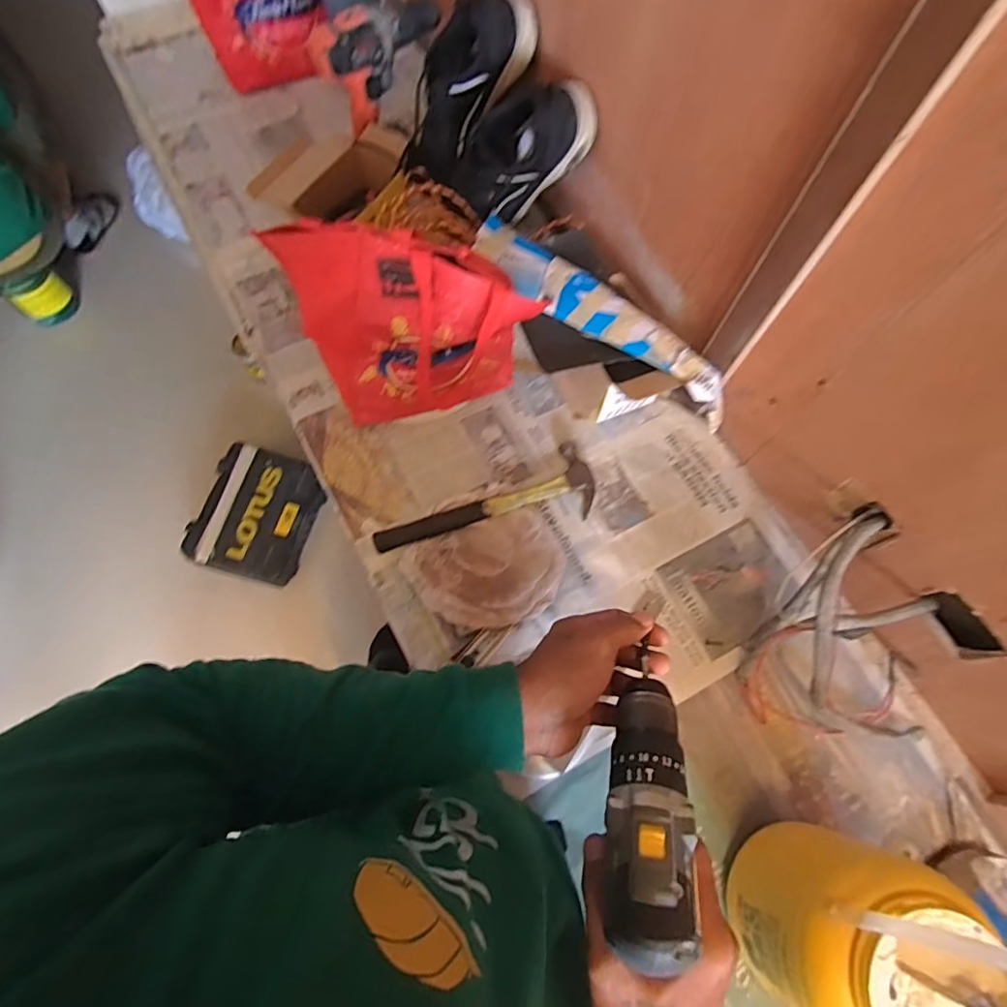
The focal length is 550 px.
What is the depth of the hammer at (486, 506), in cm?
70.7
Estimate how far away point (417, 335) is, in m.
0.624
